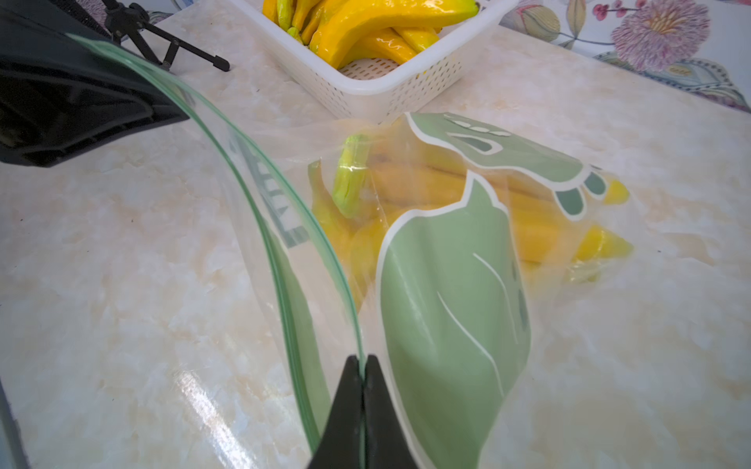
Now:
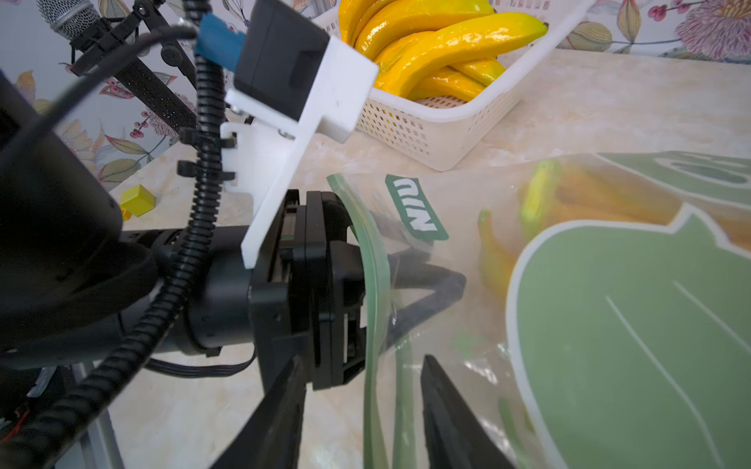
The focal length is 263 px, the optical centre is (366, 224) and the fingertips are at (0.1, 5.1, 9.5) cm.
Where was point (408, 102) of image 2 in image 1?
[324, 65]
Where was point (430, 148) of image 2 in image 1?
[354, 117]
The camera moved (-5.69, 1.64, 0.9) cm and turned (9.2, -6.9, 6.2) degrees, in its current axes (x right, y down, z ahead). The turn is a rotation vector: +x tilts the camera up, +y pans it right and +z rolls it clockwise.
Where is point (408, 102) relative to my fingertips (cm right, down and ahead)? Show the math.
Match in image 1: (324, 65)
Lens distortion: small
With the camera's turn undone = (324, 65) rotated by (-9.2, 6.9, -6.2) degrees = (345, 123)
Parallax in x = 345 - 408 = -63 px
Pixels from centre = 345 - 366 = -21 px
Depth = (focal length * move right - pixels from centre * move ahead) / parallax = (263 * (-5.69) - (-21) * 0.9) / (-63) = (-1496.47 - (-18.9)) / (-63) = -1477.57 / (-63) = 23.5 cm
Right of the camera ~ 3.7 cm
Down from the camera ~ -10.1 cm
From the fingertips = (right, down, depth) - fingertips = (3.7, -10.1, 23.5) - (0.1, 5.1, 9.5) = (3.6, -15.2, 14.0) cm
If I closed now, would that point be between the fingertips? no
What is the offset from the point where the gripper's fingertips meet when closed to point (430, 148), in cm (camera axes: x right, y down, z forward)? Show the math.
Match in image 1: (354, 117)
Lens distortion: small
With the camera's turn undone = (354, 117) rotated by (-9.2, 6.9, -6.2) degrees = (377, 164)
Parallax in x = 377 - 430 = -53 px
Pixels from centre = 377 - 366 = 11 px
Depth = (focal length * move right - pixels from centre * move ahead) / parallax = (263 * (-5.69) - 11 * 0.9) / (-53) = (-1496.47 - 9.9) / (-53) = -1506.37 / (-53) = 28.4 cm
Right of the camera ~ 6.9 cm
Down from the camera ~ -7.7 cm
From the fingertips = (right, down, depth) - fingertips = (6.9, -7.7, 28.4) - (0.1, 5.1, 9.5) = (6.8, -12.8, 18.9) cm
If I closed now, would that point be between the fingertips? no
